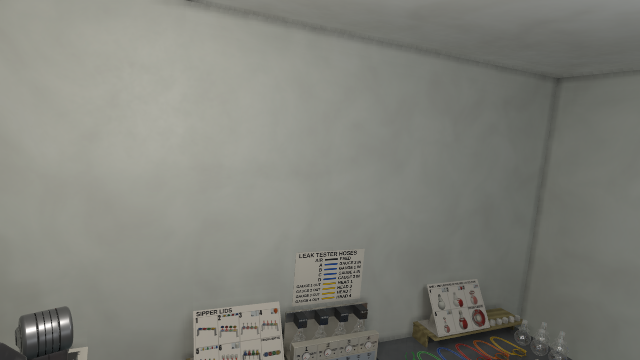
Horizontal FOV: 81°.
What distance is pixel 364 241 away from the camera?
7.057ft

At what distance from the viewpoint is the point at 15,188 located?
4.780 ft

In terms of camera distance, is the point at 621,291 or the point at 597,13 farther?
the point at 621,291

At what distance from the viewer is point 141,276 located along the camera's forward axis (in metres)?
1.69

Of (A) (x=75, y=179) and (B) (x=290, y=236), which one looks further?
(B) (x=290, y=236)

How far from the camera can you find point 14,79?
1.41 m

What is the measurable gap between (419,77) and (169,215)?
152.0 centimetres

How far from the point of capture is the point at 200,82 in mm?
1671

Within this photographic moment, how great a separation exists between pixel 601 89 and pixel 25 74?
3.03 m

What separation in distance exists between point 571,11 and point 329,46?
3.336 ft

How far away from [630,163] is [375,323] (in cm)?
177.0

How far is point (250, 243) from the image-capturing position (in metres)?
1.88

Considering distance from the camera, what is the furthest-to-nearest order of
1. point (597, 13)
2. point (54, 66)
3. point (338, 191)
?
point (338, 191) > point (54, 66) > point (597, 13)

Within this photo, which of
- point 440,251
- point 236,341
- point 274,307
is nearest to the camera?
point 236,341

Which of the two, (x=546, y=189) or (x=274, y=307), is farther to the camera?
(x=546, y=189)

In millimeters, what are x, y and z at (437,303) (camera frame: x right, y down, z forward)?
(720, 756, 2295)

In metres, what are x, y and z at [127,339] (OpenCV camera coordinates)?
(-0.877, 0.727, 1.707)

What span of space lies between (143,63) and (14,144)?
0.57 m

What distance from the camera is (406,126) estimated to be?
215.1 centimetres

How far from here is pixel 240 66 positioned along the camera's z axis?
1.73 metres

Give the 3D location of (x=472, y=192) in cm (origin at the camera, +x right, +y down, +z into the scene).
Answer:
(99.1, 8.1, 243.5)

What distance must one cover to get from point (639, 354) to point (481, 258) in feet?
3.11

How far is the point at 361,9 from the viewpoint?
5.018 feet
